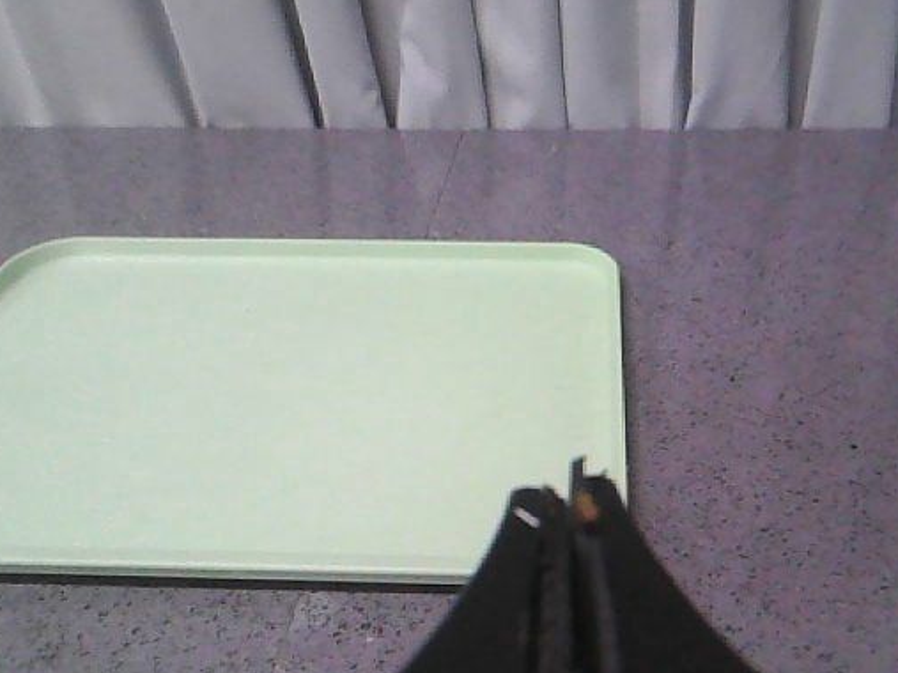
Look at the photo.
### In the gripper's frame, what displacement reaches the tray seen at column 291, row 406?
Left 13.1 cm, down 12.2 cm and forward 28.5 cm.

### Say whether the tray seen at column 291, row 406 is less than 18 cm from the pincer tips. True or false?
False.

